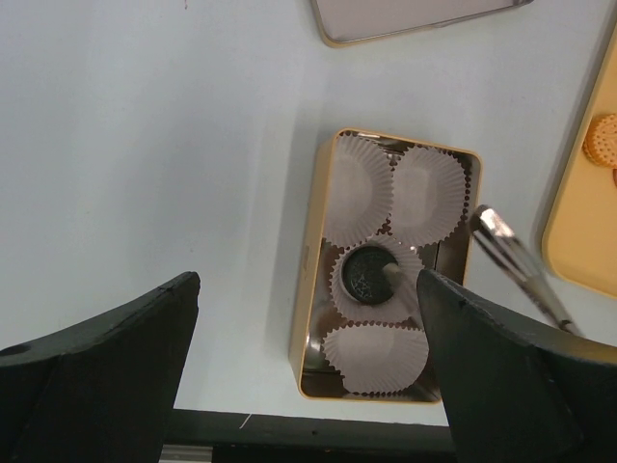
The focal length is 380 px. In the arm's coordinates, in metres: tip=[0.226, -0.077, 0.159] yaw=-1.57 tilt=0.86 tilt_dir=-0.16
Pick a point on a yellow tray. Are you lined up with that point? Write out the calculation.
Yellow tray: pixel (579, 240)
Where the gripper would land, going straight down: (273, 250)
Error right in the picture ≈ 0.286 m
Error up in the picture ≈ 0.004 m
Picture right, in the arm's axes = (cos(yaw), sin(yaw)) = (cos(-1.57), sin(-1.57)) = (0.001, -1.000)
Picture up, in the arm's axes = (-sin(yaw), cos(yaw)) = (1.000, 0.001)
Move = error right · picture right + error up · picture up = 0.286 · (0.001, -1.000) + 0.004 · (1.000, 0.001) = (0.004, -0.286) m
Goal = tip + move = (0.226, -0.077) + (0.004, -0.286) = (0.230, -0.363) m
Length of the move = √(0.004² + (-0.286)²) = 0.286 m
Lined up (within 0.02 m)? 0.286 ≥ 0.02, so no
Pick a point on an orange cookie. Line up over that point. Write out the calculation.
Orange cookie: pixel (601, 140)
Where the gripper would land, going straight down: (273, 250)
Error right in the picture ≈ 0.291 m
Error up in the picture ≈ 0.095 m
Picture right, in the arm's axes = (cos(yaw), sin(yaw)) = (cos(-1.57), sin(-1.57)) = (0.001, -1.000)
Picture up, in the arm's axes = (-sin(yaw), cos(yaw)) = (1.000, 0.001)
Move = error right · picture right + error up · picture up = 0.291 · (0.001, -1.000) + 0.095 · (1.000, 0.001) = (0.095, -0.291) m
Goal = tip + move = (0.226, -0.077) + (0.095, -0.291) = (0.321, -0.368) m
Length of the move = √(0.095² + (-0.291)²) = 0.306 m
Already lined up (within 0.02 m)? 0.306 ≥ 0.02, so no
